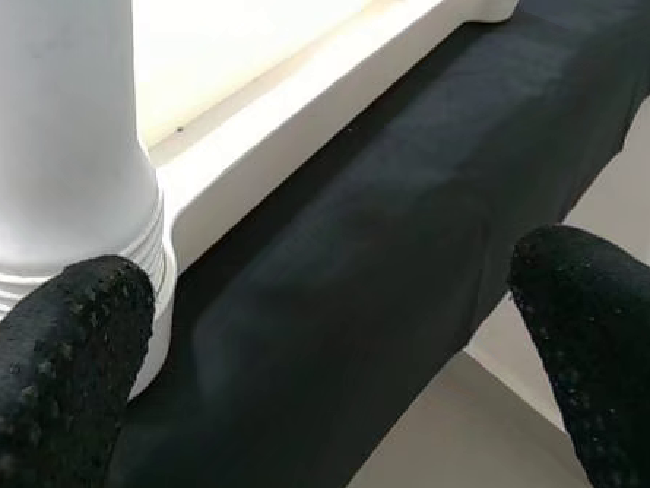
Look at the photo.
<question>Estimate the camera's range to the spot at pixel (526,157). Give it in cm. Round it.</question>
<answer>32</answer>
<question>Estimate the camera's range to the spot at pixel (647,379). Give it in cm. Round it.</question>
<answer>7</answer>
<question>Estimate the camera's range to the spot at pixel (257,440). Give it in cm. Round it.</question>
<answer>20</answer>
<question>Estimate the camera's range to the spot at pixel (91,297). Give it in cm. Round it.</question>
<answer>8</answer>
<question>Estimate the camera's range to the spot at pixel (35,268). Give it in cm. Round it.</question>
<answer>13</answer>
